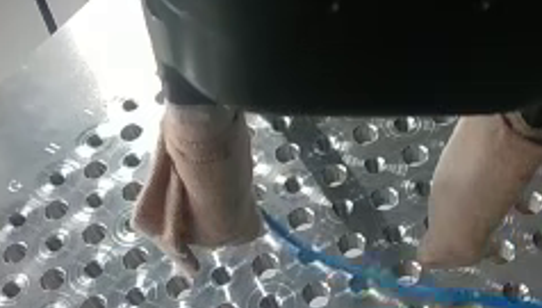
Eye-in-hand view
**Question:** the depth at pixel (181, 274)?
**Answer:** The depth is 22.3cm.

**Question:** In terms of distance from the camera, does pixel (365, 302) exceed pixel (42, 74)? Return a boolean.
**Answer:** False

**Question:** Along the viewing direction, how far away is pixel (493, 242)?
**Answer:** I'd say 20.6cm.

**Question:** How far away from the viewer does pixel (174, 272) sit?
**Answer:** Depth: 22.4cm.

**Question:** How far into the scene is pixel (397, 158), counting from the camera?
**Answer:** Maybe 23.2cm.

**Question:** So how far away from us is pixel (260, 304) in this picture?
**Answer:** 21.0cm or so.

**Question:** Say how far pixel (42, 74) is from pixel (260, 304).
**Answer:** Estimated: 14.9cm.

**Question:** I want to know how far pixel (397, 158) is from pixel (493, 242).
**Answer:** My estimate is 4.4cm.

